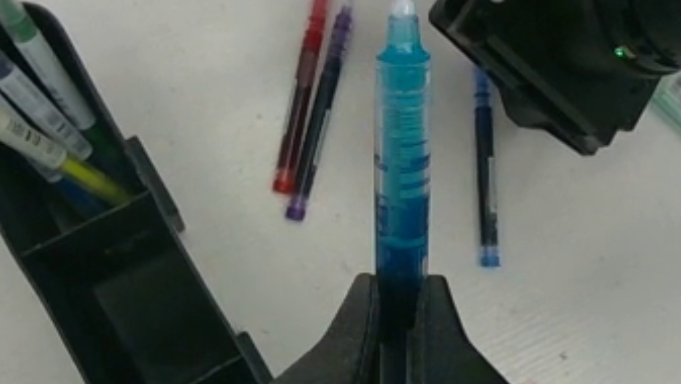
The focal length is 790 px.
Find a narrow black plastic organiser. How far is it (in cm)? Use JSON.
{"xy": [160, 360], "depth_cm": 36.0}
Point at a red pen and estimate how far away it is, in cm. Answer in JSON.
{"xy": [304, 77], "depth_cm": 40.1}
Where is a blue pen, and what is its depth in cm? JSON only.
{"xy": [403, 63], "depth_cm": 12.6}
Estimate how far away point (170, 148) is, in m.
0.385
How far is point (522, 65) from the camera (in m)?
0.317
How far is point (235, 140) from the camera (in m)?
0.393
